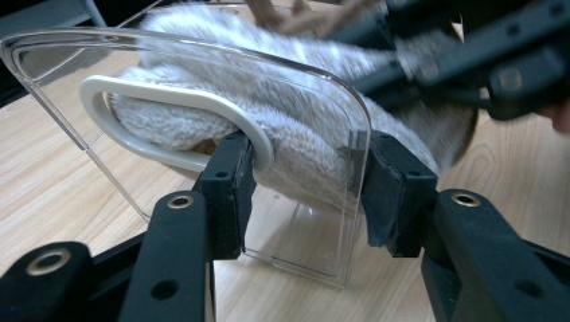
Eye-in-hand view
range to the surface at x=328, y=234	199 millimetres
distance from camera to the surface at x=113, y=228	219 millimetres
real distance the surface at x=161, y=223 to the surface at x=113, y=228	189 millimetres
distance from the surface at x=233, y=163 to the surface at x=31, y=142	332 millimetres
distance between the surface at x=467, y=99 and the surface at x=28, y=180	340 millimetres
